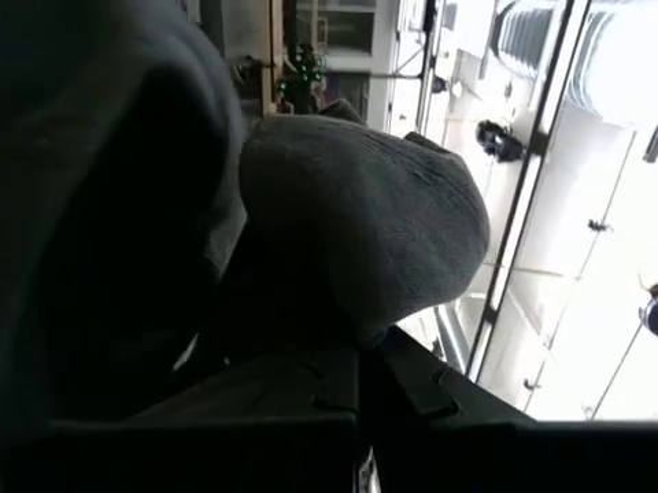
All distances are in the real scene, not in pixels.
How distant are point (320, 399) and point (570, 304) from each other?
11.668ft

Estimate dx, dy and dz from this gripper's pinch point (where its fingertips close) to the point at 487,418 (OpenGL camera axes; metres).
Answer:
(0.012, -0.002, 0.051)

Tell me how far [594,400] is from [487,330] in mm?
812

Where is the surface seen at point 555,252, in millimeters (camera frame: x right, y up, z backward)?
(1704, -47, -3349)

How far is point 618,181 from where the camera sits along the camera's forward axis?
2.72m

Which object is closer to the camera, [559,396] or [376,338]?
[376,338]

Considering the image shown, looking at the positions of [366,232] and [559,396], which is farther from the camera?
[559,396]

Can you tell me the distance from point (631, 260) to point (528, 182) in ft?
2.57

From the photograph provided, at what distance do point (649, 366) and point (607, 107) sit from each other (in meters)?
1.44

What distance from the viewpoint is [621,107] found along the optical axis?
2139mm

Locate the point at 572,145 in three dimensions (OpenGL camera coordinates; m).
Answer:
(1.733, 0.717, -3.178)

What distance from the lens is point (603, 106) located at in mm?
2285

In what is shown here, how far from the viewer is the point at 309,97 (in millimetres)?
3409

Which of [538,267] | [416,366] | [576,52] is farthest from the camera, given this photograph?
[538,267]

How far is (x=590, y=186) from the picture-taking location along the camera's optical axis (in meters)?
2.99

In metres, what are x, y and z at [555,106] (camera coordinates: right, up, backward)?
(1.235, 0.765, -2.430)

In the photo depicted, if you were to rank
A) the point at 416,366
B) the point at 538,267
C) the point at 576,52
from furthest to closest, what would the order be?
the point at 538,267, the point at 576,52, the point at 416,366

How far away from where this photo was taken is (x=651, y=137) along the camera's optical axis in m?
1.96

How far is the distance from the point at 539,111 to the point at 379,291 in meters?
2.77

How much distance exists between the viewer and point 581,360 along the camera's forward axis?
118.93 inches

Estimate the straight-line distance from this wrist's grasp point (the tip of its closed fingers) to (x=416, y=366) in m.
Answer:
0.04

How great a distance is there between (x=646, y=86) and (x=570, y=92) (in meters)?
0.59

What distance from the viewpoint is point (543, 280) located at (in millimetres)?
3486

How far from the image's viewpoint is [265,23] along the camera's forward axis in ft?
8.45

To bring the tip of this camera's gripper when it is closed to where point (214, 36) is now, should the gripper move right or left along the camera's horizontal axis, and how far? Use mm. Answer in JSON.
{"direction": "left", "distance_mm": 655}

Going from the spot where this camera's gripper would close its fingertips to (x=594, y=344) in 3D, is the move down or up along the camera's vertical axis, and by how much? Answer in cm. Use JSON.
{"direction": "down", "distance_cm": 62.2}

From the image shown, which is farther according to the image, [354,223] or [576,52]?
[576,52]
